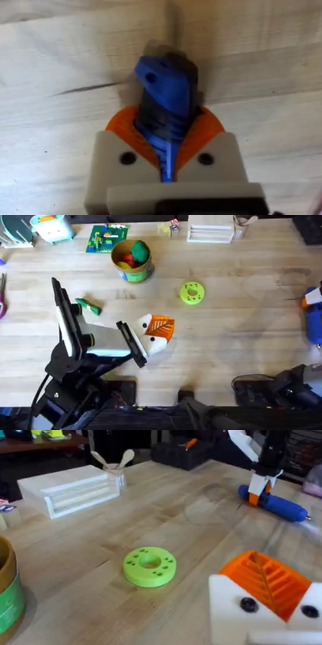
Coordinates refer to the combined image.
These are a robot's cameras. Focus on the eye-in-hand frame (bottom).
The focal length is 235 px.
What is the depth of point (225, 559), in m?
0.47
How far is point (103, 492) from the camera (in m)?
0.61
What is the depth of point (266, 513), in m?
0.66
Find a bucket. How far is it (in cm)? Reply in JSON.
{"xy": [3, 599], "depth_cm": 26.4}
